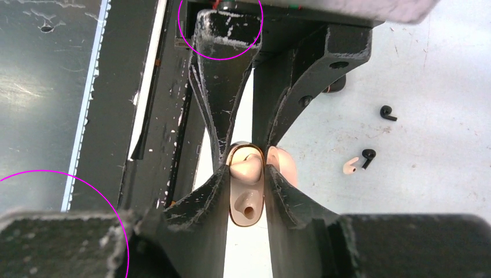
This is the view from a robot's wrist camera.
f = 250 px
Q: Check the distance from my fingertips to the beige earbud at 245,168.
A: 0.006 meters
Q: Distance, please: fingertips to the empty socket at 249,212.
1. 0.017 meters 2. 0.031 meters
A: 2.
